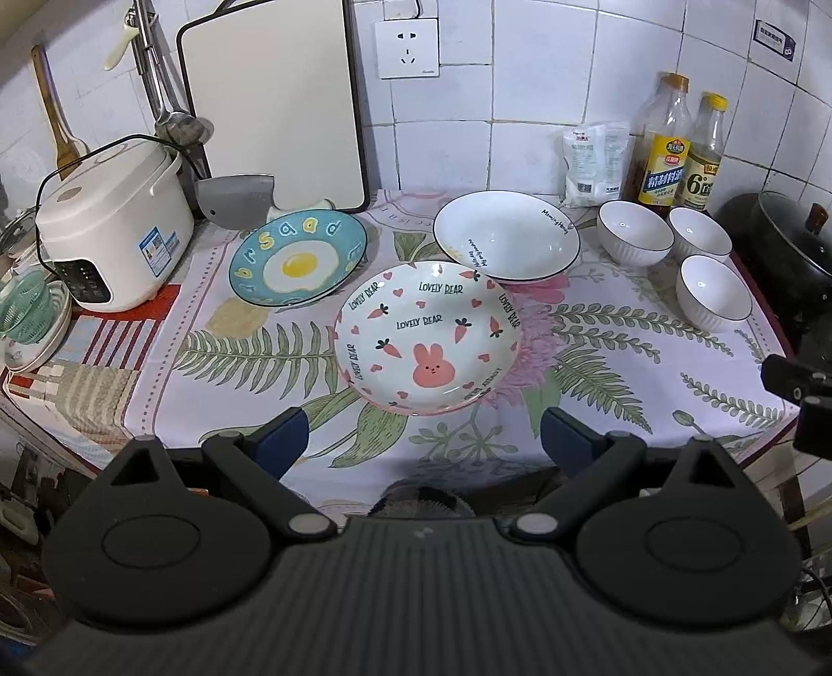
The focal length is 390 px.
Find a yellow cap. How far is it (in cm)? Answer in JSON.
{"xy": [717, 102], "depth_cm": 40.5}
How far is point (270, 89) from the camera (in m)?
0.47
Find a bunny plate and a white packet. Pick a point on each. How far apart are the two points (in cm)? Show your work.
Bunny plate: at (429, 334), depth ~ 43.8 cm
White packet: at (593, 148), depth ~ 52.4 cm
Gap across the image ~ 38.8 cm
Depth gap = 52.4 - 43.8 = 8.6 cm
Straight-line distance = sqrt(gap across the image**2 + depth gap**2) = sqrt(38.8**2 + 8.6**2) = 39.7 cm
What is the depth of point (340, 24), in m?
0.40
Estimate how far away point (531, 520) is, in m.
0.06
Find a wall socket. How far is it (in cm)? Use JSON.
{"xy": [408, 43], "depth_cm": 44.2}
